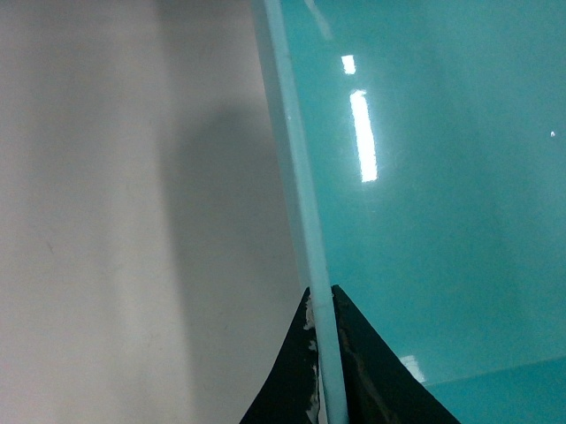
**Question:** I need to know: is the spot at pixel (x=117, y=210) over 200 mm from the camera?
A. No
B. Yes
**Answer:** B

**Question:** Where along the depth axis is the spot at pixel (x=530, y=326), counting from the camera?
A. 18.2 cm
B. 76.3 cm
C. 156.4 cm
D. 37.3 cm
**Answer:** A

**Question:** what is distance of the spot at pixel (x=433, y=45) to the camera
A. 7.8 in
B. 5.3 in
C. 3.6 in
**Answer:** A

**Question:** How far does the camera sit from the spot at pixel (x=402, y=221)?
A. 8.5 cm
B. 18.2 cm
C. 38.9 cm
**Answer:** B

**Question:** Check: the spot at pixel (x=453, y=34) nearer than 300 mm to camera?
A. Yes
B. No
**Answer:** A

